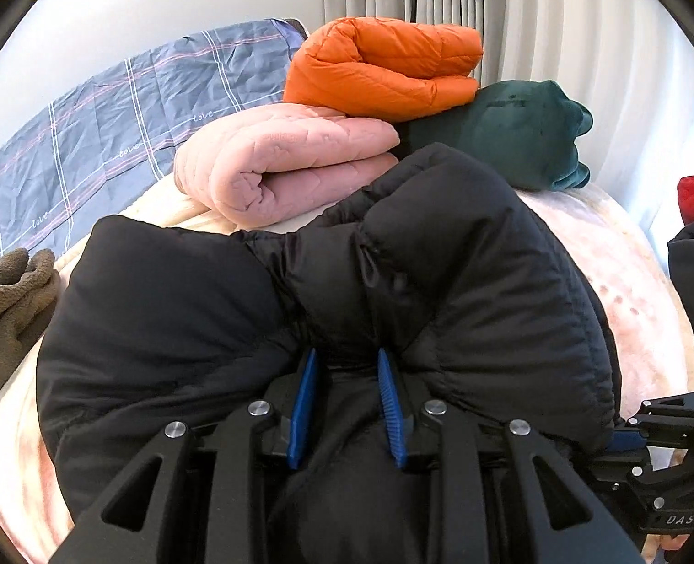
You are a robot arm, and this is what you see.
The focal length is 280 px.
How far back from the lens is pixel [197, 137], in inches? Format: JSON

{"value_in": 11.4}

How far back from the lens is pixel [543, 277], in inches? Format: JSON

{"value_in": 3.2}

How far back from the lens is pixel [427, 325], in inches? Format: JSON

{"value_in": 4.2}

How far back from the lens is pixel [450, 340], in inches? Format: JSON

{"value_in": 3.9}

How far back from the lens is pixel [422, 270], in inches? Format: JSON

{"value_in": 4.0}

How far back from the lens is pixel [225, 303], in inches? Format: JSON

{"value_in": 4.0}

